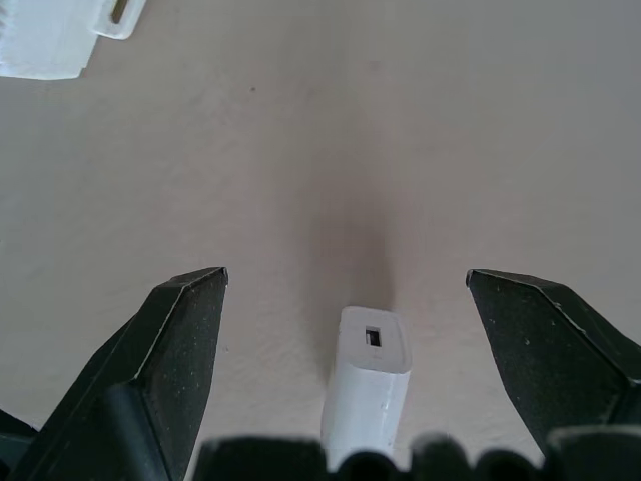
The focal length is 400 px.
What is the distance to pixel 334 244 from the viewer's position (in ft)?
0.50

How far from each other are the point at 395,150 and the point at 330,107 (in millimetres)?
27

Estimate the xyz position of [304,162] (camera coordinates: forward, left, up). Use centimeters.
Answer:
(14.3, 0.4, 2.8)

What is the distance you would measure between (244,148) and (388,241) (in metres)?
0.06

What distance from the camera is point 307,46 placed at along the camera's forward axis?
13.2 centimetres

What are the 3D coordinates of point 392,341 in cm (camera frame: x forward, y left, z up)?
(13.0, -2.5, -3.3)

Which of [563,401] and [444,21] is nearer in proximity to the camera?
[563,401]

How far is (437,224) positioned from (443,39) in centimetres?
6.3

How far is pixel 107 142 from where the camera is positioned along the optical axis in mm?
146

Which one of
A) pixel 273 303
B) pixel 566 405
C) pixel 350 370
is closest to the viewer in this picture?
pixel 566 405

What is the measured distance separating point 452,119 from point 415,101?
1.4 cm

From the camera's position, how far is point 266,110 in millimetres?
140

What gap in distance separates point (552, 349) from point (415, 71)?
3.85 inches

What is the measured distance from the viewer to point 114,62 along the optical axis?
0.14 metres

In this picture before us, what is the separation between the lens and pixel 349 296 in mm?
158

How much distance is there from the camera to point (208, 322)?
9.0 cm

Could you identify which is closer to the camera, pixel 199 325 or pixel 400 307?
pixel 199 325

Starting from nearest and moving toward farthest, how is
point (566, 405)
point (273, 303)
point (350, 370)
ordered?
point (566, 405)
point (350, 370)
point (273, 303)

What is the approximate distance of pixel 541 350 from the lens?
0.07 m

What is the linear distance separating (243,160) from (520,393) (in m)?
0.11

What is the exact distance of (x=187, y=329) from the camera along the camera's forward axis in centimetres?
7.5

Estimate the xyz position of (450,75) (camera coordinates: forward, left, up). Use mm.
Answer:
(132, -45, 55)
